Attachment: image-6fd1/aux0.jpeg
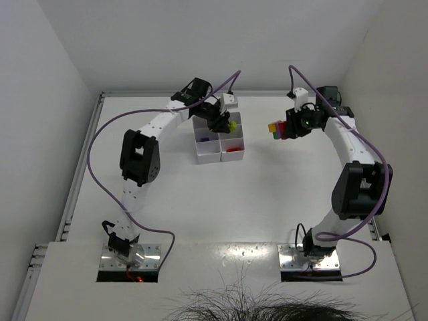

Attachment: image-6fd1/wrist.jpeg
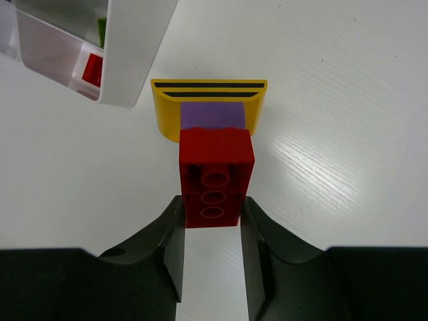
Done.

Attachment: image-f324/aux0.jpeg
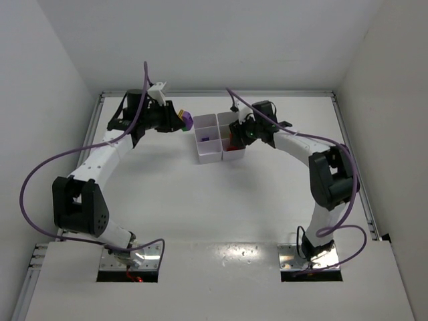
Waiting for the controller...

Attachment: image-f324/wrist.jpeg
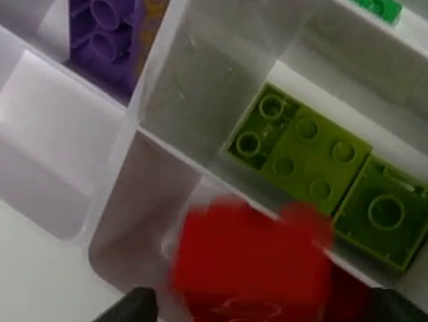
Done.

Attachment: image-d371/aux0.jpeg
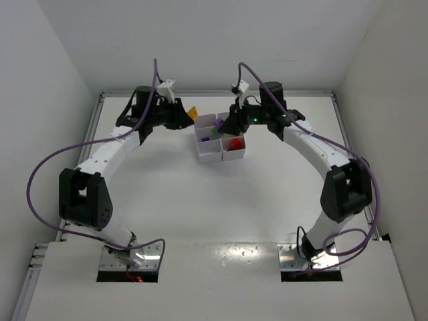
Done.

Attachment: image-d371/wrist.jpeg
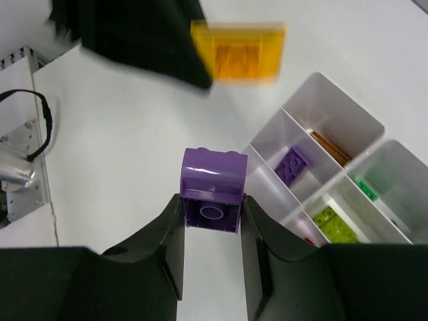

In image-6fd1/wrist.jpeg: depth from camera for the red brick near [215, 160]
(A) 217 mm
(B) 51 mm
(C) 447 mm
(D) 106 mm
D
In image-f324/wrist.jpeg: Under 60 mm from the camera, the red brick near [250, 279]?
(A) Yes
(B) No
B
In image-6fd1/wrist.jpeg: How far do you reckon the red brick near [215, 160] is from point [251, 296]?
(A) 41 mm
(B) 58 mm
B
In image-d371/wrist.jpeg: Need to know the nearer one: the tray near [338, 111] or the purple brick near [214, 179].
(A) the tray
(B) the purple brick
B
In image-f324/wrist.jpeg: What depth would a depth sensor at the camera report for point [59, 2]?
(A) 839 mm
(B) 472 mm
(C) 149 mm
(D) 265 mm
D
